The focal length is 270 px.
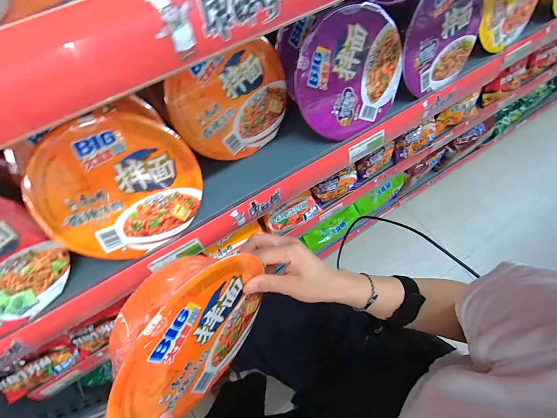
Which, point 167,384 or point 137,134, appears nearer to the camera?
point 167,384

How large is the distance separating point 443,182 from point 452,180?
0.05 meters

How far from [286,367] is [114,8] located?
0.57 meters

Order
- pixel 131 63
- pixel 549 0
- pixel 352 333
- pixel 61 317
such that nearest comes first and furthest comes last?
pixel 131 63, pixel 61 317, pixel 352 333, pixel 549 0

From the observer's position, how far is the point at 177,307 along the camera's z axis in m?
0.21

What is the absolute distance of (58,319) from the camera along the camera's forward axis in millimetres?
374

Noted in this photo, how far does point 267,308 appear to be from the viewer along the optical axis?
522 millimetres

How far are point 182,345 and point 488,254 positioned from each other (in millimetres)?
1869

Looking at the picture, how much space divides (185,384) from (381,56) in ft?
1.65

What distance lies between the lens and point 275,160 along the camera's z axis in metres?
0.48

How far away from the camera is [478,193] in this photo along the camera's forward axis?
1.44 m

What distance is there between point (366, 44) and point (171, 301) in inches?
16.69

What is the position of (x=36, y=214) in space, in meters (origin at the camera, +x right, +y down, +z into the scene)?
(-0.274, 0.007, 0.310)

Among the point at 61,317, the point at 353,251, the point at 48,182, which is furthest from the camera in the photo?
the point at 353,251

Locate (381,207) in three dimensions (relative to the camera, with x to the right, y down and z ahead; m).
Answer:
(0.369, -0.004, 0.977)

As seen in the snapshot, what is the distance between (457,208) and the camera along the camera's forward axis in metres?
1.59

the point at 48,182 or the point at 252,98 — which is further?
the point at 252,98

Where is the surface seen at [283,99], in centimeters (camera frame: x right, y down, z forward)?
(0.9, -18.0, 44.8)

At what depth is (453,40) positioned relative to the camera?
470 millimetres

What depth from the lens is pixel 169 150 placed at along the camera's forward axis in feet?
1.14

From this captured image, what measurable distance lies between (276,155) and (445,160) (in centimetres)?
85.2

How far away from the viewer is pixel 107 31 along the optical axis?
156 mm

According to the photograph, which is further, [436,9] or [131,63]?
[436,9]
